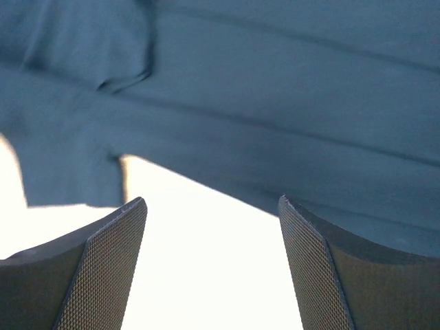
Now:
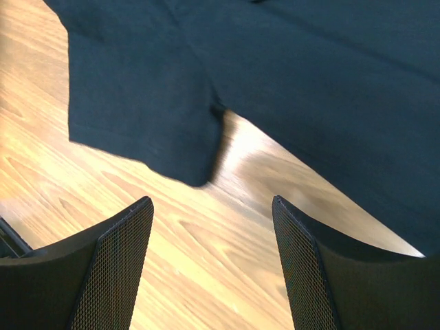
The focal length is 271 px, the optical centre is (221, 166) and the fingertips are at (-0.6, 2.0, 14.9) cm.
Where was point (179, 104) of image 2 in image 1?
[90, 159]
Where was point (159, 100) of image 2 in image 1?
[78, 161]
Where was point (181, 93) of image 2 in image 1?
[89, 153]
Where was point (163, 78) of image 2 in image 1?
[76, 147]
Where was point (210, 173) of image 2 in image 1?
[121, 197]
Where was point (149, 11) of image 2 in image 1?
[55, 111]
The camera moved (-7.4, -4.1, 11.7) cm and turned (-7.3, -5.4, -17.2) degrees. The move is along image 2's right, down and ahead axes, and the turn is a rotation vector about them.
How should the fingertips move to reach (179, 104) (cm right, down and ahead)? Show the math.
In image 1: (90, 159)
Lens distortion: small
Without the rotation = (90, 159) rotated by (7.3, 5.4, 17.2) degrees = (130, 91)
Shift in x = 130 - 179 = -49 px
Pixels from centre = 130 - 221 = -91 px
Depth = (focal length · move right - pixels from centre · move ahead) / shift = (271 · (-7.4) - (-91) · 11.7) / (-49) = (-2005.4 - (-1064.7)) / (-49) = -940.7 / (-49) = 19.2 cm
Right of the camera = (x - centre x) · depth / focal length = (179 - 221) · 19.2 / 271 = -3.0 cm
Down from the camera = (y - centre y) · depth / focal length = (104 - 166) · 19.2 / 271 = -4.4 cm
Offset = (right, down, depth) - fingertips = (-3.0, -4.4, 19.2) - (-0.6, 2.0, 14.9) = (-2.4, -6.4, 4.3) cm
Is that point where the fingertips would close? no
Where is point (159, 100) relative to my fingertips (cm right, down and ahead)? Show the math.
In image 1: (78, 161)
Lens distortion: small, but the point shifts too little to triangulate reliably
Estimated depth ≈ 19.7 cm
Right of the camera = (x - centre x) · depth / focal length = (159 - 221) · 19.7 / 271 = -4.5 cm
Down from the camera = (y - centre y) · depth / focal length = (100 - 166) · 19.7 / 271 = -4.8 cm
Offset = (right, down, depth) - fingertips = (-4.5, -4.8, 19.7) - (-0.6, 2.0, 14.9) = (-3.9, -6.8, 4.8) cm
Is that point where the fingertips would close? no
